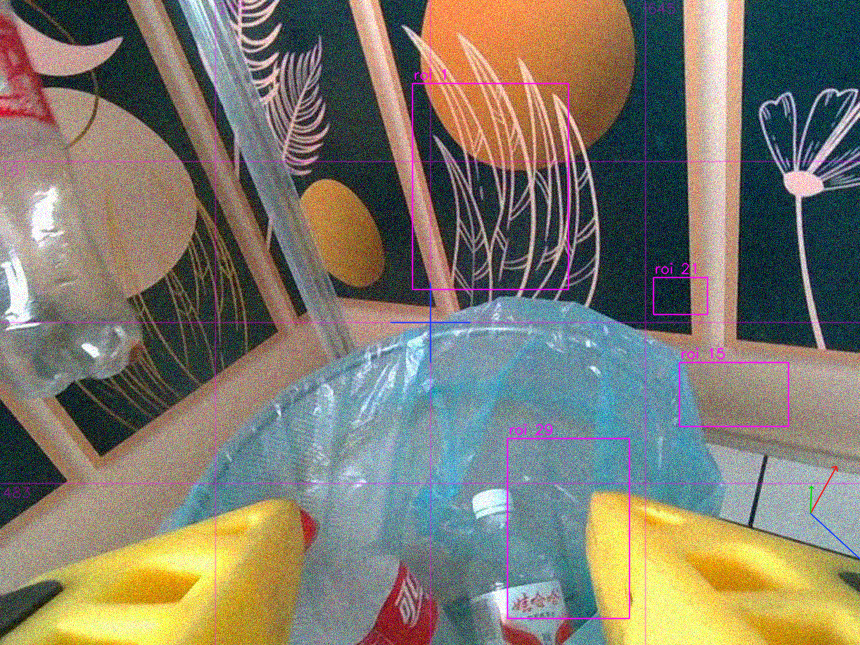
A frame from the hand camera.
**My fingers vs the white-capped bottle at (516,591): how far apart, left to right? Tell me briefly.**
2.2 inches to the right, approximately.

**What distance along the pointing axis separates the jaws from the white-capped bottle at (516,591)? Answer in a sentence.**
That'd be 6.9 inches.

